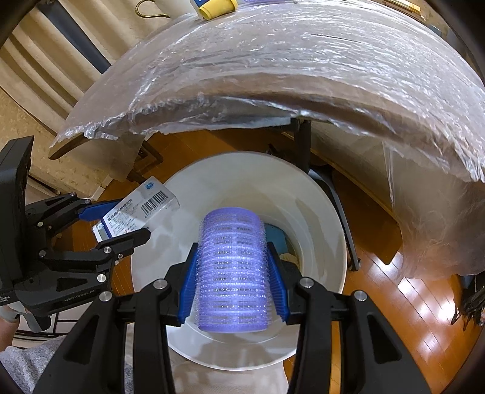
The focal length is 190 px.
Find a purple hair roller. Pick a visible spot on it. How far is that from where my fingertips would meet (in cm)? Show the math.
Where the fingertips would meet: pixel (235, 255), depth ≈ 12.9 cm
Purple hair roller: pixel (234, 270), depth ≈ 8.8 cm
Forward = object depth − fingertip depth = 8.8 − 12.9 = -4.1 cm
Right of the fingertips ≈ -0.1 cm
Down from the fingertips ≈ -0.4 cm
Straight-line distance = √(forward² + right² + down²) = √((-4.1)² + (-0.1)² + (-0.4)²) = 4.1 cm
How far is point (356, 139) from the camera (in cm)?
50.9
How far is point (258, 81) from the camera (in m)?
0.060
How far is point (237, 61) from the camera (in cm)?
7.0
